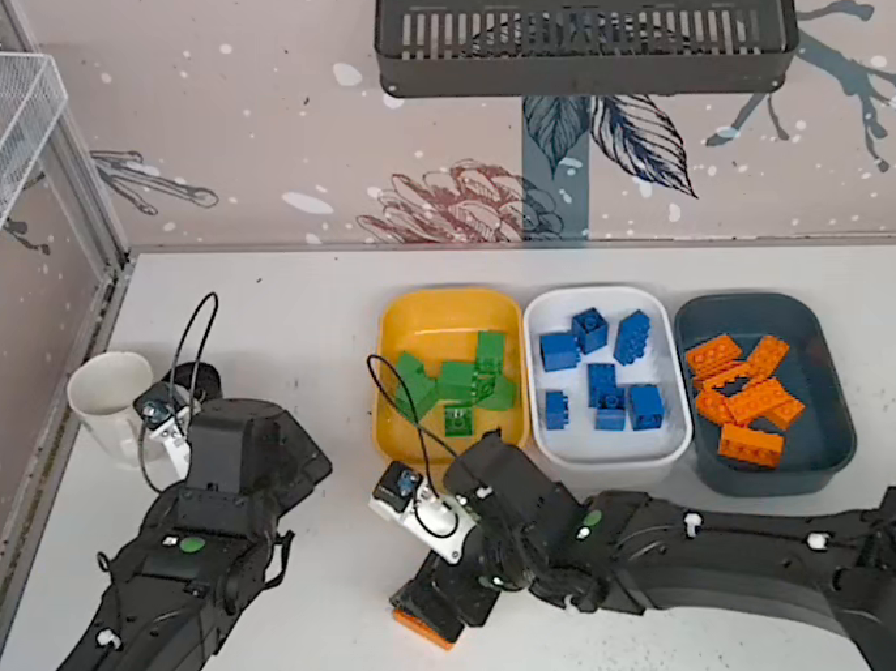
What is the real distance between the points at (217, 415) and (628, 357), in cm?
55.6
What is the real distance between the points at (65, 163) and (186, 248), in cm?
18.9
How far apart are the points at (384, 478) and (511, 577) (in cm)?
13.0
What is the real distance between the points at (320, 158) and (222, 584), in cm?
69.4
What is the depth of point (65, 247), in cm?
118.8
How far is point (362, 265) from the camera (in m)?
1.239
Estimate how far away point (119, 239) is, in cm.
125.7
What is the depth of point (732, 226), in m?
1.255
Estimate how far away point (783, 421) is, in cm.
104.3
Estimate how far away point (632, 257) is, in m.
1.268
